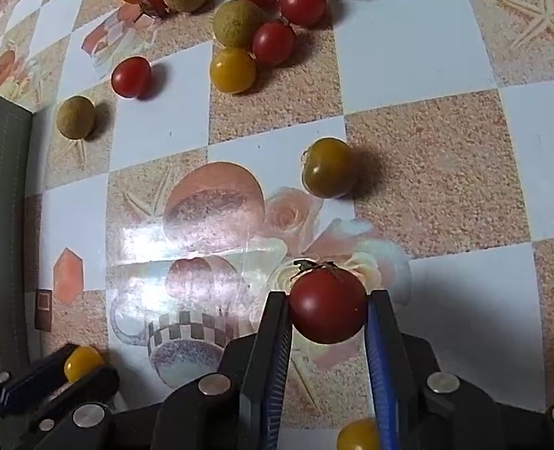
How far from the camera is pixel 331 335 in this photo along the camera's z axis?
0.11 metres

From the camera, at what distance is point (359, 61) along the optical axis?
17.1 cm

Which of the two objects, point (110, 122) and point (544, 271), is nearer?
point (544, 271)

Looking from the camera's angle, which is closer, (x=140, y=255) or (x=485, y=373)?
(x=485, y=373)

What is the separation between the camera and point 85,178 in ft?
0.74

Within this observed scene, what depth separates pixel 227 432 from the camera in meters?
0.07

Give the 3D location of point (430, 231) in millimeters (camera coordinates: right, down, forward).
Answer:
(57, 3, 147)

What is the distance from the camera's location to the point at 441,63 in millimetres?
156

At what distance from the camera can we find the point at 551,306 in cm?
12.4

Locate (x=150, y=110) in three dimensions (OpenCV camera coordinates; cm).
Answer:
(-7.0, -6.1, 21.4)

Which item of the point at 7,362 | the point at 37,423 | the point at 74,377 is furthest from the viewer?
the point at 7,362

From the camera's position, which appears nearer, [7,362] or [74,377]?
[74,377]

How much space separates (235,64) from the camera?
17.7 cm

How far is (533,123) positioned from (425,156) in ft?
0.15

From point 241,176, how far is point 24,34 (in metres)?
0.30

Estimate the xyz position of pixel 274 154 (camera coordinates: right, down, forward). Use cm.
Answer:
(-0.1, -3.0, 17.8)

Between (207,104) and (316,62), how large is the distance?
0.06 meters

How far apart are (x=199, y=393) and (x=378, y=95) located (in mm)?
136

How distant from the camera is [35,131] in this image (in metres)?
0.26

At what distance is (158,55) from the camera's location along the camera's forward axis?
0.22m

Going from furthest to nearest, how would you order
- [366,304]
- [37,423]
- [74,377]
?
[74,377]
[37,423]
[366,304]

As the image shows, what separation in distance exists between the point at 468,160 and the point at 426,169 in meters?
0.02

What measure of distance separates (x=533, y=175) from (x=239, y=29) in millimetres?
141
